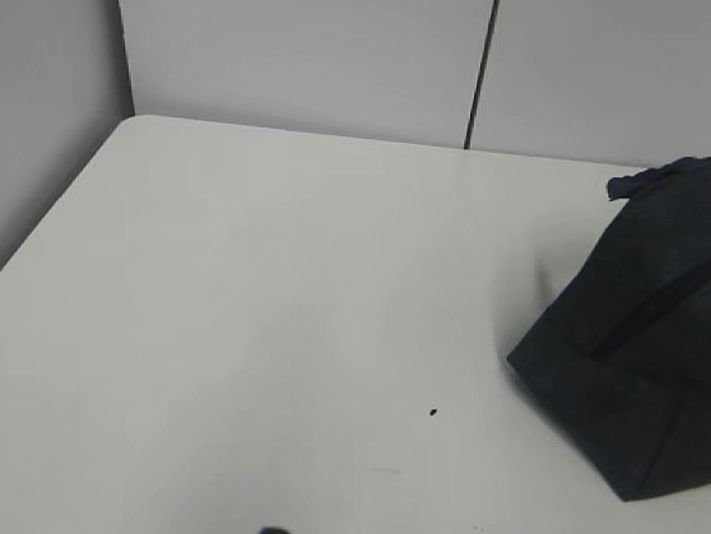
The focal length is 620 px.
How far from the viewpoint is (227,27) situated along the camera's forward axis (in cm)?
60.2

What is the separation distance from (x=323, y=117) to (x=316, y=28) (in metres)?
0.098

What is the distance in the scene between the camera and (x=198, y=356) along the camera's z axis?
1.457ft

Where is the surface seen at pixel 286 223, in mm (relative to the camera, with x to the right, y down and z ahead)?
(-60, -38, 543)

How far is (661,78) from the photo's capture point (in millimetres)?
607

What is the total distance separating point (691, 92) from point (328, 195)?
14.92 inches

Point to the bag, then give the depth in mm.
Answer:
(673, 323), 344 mm

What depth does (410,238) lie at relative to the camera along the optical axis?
0.541m

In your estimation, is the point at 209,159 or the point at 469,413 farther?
the point at 209,159

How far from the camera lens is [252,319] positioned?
1.540 ft

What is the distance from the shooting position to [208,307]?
47.4 cm

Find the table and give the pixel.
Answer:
[278, 310]

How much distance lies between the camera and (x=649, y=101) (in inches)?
24.63

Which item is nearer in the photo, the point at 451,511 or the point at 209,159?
the point at 451,511

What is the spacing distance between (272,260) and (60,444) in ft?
0.650

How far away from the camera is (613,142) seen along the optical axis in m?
0.662

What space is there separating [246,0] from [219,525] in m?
0.451

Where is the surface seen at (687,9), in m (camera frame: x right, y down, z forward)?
(0.302, -0.235, 0.559)
